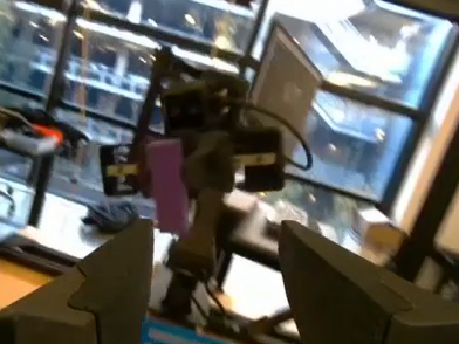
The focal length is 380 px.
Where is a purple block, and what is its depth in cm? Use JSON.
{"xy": [164, 156], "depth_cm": 30.7}
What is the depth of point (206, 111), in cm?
41.0
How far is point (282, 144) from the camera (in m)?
0.385
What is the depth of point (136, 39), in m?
3.414
